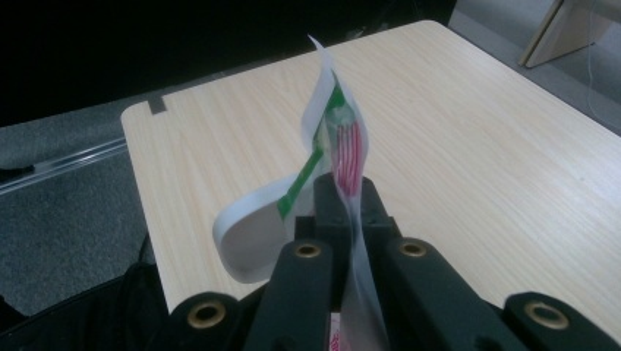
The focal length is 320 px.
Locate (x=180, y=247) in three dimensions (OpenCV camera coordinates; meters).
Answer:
(-0.135, 0.076, 0.332)

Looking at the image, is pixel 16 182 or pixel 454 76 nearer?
pixel 454 76

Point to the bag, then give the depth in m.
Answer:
[344,146], 0.101 m

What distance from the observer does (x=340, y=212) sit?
0.086 m

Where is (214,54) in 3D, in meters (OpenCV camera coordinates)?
(-0.319, -0.403, 1.060)

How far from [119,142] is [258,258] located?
1.252 meters

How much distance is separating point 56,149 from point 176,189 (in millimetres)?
1159

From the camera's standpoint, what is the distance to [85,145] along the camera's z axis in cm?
121.6

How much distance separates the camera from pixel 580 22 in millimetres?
1469

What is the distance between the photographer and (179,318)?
55 mm

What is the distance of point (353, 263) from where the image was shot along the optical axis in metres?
0.078

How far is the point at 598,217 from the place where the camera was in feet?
1.166

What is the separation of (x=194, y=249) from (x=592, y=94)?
1.863 m

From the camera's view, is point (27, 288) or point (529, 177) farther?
point (27, 288)

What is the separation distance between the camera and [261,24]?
1.036 metres

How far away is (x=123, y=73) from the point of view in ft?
3.327

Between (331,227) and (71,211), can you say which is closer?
(331,227)

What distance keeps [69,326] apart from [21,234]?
33.57 inches
